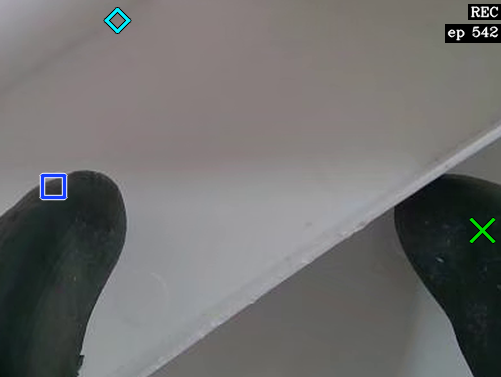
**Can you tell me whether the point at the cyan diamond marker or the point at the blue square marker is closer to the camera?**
The point at the blue square marker is the nearer one.

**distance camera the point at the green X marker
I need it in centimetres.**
Somewhere near 7.6 cm.

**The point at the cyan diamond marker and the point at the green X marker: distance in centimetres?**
My estimate is 11.5 cm.

